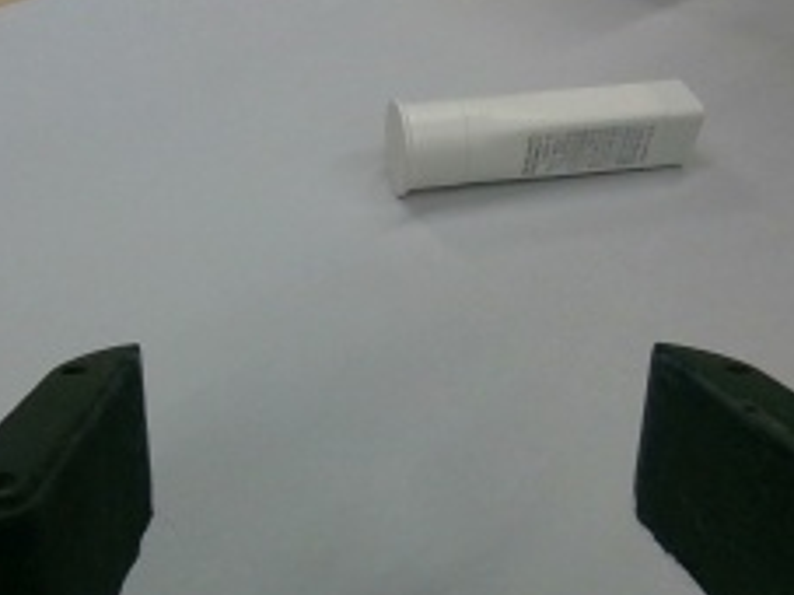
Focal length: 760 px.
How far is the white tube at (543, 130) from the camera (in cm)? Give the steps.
Real size ≈ 2.4 cm
Edges: (540, 91), (547, 175)
Apparent size = √((547 - 540)² + (175 - 91)²) = 84 px
Distance = focal length · real size / apparent size = 760 · 2.4 / 84 = 21.7 cm
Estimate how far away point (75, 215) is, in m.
0.229
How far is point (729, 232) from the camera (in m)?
0.211
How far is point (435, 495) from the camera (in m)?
0.160
